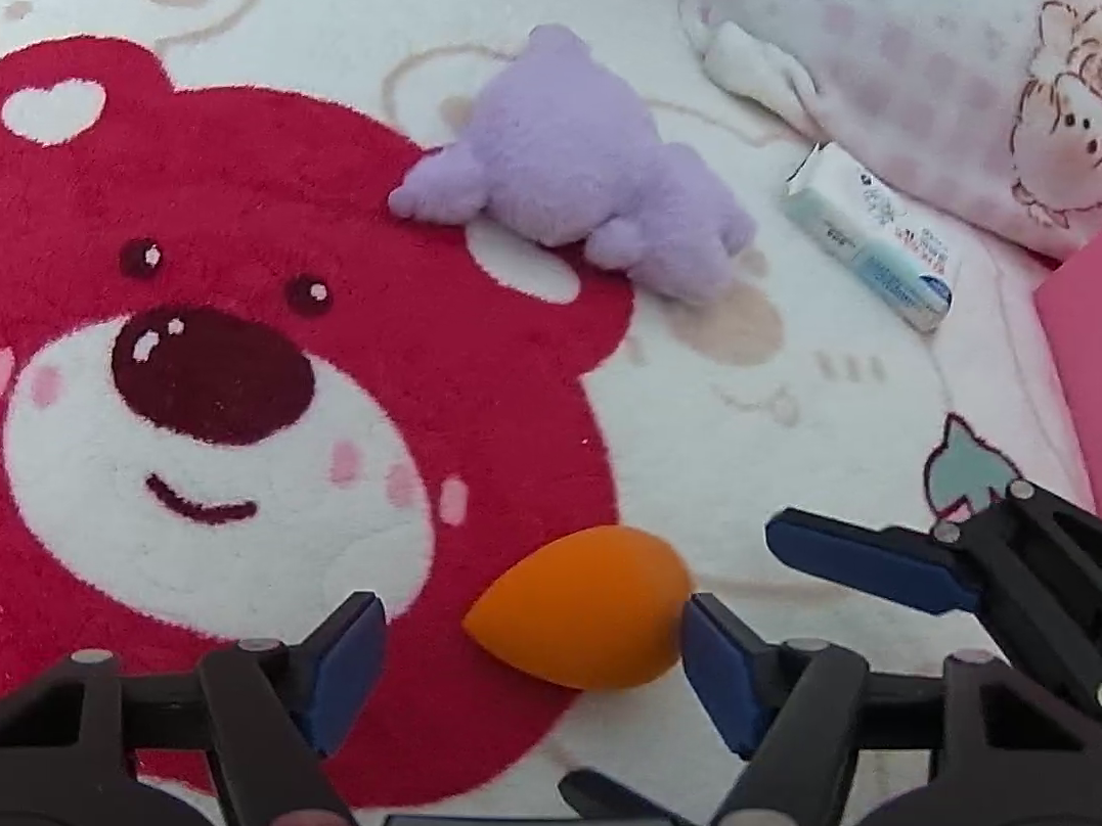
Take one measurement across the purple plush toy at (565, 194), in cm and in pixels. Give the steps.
True size ≈ 9.3 cm
Opposite edges: (469, 110), (688, 302)
Apparent size = √((688 - 469)² + (302 - 110)²) = 291 px
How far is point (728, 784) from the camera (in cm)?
18.2
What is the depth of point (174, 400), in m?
0.179
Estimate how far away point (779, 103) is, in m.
0.303
